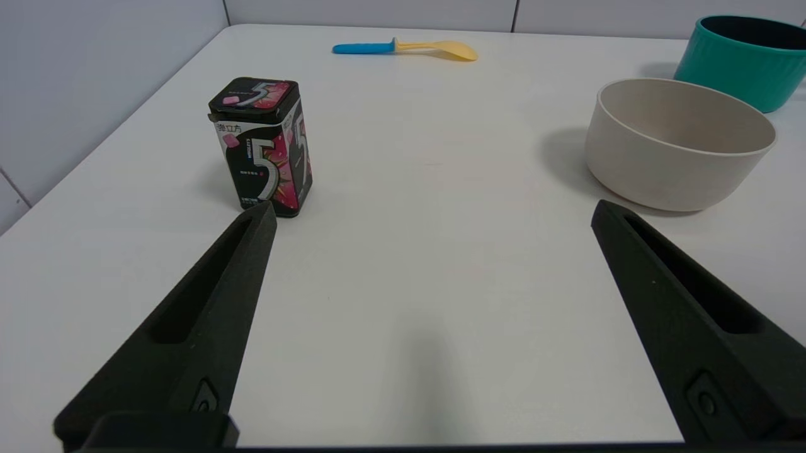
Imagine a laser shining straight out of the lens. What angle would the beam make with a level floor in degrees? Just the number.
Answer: 42
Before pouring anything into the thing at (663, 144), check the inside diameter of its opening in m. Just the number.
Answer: 0.11
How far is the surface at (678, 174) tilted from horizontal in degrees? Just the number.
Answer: 81
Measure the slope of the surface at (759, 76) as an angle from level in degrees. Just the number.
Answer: 82
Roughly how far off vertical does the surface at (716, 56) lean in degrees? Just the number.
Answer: 6
